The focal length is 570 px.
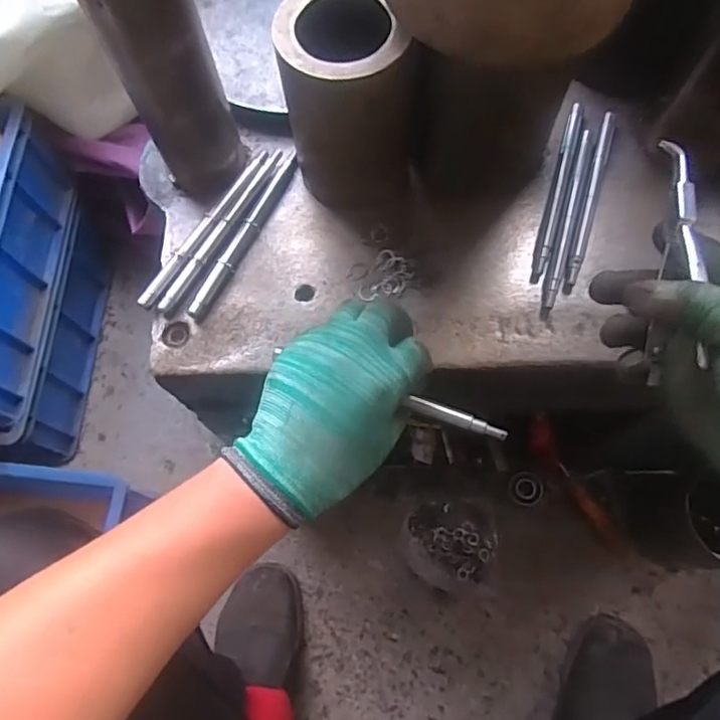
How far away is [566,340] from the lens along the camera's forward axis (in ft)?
1.380

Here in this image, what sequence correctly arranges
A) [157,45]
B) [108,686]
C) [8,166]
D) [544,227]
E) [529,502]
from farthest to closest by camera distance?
[529,502], [8,166], [544,227], [157,45], [108,686]

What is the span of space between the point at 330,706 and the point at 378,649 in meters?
0.091

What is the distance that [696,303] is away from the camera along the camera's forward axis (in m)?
0.273

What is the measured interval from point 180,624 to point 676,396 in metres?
0.314

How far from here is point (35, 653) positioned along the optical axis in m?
0.281

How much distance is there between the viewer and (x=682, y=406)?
32.9 centimetres

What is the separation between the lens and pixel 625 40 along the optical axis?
1.534 feet

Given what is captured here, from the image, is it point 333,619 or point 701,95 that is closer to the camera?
point 701,95

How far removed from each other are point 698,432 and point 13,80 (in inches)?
32.08

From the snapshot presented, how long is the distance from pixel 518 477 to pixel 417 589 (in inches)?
8.15

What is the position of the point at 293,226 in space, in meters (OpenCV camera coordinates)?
(-0.054, -0.108, 0.462)

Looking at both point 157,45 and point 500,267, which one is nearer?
point 157,45

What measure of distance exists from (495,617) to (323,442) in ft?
1.791

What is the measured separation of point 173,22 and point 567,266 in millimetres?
316

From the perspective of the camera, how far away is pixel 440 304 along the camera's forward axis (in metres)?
0.432

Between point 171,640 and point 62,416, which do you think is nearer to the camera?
point 171,640

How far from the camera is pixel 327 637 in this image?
757 mm

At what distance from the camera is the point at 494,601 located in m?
0.759

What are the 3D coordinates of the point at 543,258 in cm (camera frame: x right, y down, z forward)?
(14.0, -7.7, 43.7)

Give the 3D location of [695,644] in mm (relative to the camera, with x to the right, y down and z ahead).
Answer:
(438, 371, 748)

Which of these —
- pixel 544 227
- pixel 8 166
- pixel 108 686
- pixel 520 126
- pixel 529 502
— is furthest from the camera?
pixel 529 502

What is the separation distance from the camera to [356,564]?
785mm
